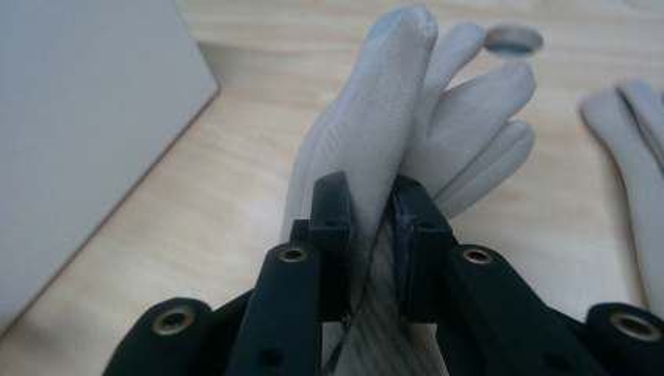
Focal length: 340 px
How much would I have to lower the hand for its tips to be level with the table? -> 9.1 centimetres
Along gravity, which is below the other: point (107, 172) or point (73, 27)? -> Point (107, 172)
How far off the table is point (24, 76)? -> 10.0 centimetres
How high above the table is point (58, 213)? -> 3.1 centimetres
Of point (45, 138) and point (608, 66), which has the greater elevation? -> Point (45, 138)
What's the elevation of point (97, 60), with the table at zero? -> 8.5 centimetres
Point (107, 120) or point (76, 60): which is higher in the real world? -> Point (76, 60)
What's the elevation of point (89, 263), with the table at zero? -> 0.0 centimetres
